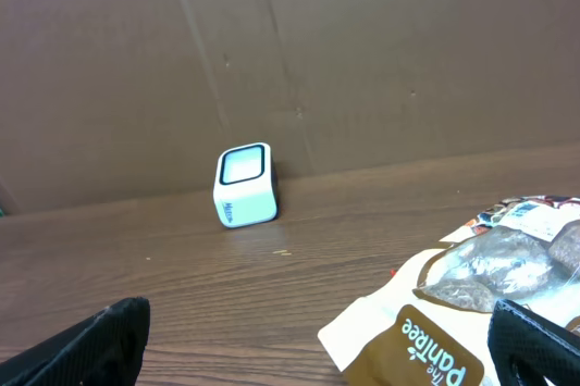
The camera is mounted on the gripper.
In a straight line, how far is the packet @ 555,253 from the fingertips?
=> 21.5 centimetres
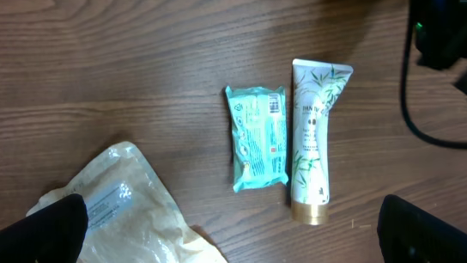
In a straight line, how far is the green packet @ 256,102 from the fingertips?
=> 25.7 centimetres
